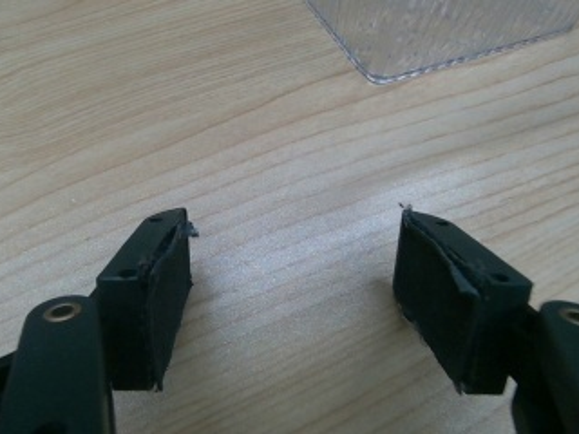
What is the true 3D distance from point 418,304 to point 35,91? 14.8 cm
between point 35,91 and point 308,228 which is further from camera point 35,91
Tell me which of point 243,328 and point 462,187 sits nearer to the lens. point 243,328
